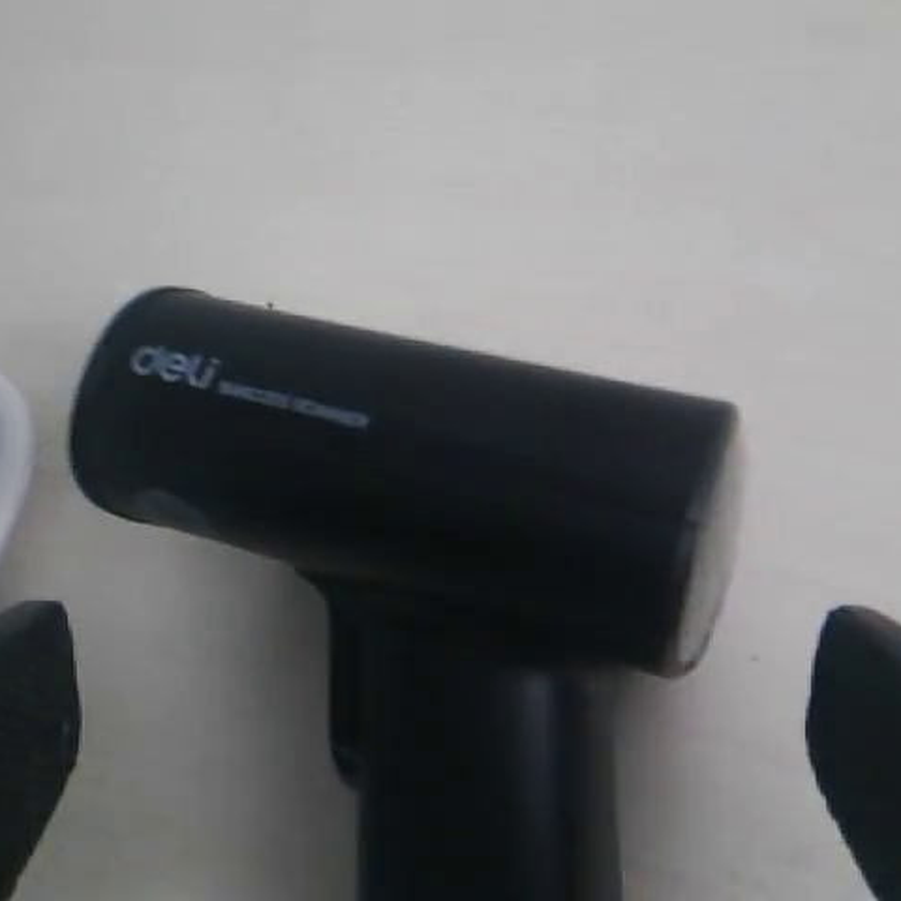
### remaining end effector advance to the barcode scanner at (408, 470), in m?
0.023 meters

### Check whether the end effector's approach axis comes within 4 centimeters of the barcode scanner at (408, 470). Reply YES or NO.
YES

